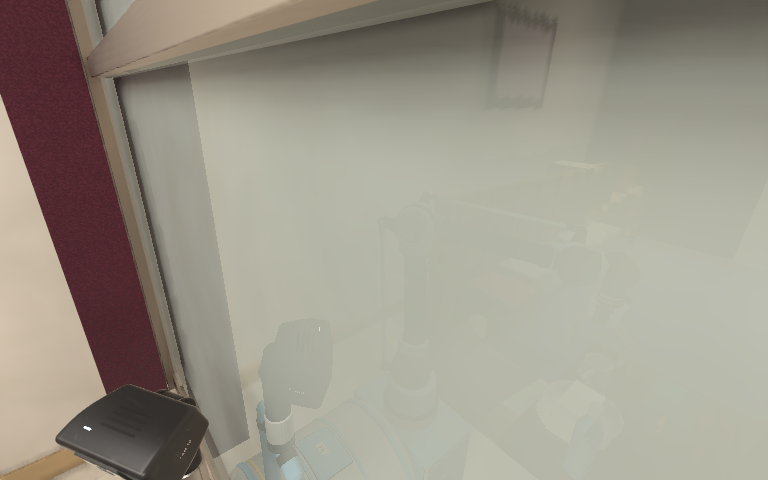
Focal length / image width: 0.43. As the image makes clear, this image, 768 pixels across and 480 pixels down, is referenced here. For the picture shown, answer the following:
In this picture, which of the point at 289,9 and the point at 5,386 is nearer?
the point at 289,9

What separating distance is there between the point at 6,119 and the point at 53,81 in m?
0.631

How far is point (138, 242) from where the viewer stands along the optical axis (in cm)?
118.5

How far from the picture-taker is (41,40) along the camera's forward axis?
809mm

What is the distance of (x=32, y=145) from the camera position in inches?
33.49

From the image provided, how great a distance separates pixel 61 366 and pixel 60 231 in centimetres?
99.0

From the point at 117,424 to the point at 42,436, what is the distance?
1.761 m

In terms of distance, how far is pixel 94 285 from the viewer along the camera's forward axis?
1.016m

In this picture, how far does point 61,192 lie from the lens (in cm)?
91.0

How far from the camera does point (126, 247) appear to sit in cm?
103.9

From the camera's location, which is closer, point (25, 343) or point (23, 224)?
point (23, 224)

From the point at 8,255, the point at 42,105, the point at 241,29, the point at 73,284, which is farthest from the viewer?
the point at 8,255

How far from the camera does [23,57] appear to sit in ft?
2.623

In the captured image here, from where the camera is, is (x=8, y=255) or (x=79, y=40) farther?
(x=8, y=255)

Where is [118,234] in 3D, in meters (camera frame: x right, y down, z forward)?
(-0.765, -0.016, 1.017)

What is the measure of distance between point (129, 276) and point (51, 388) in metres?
0.977

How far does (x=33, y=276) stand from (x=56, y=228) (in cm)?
70.9

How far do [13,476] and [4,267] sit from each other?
0.955m

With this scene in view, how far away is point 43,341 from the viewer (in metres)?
1.463

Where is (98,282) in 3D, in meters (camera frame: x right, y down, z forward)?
(-0.825, 0.123, 1.020)

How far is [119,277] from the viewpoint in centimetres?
105.0

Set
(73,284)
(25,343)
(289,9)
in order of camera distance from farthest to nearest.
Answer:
1. (25,343)
2. (73,284)
3. (289,9)

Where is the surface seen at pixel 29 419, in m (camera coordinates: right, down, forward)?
(-1.520, 0.770, 1.513)
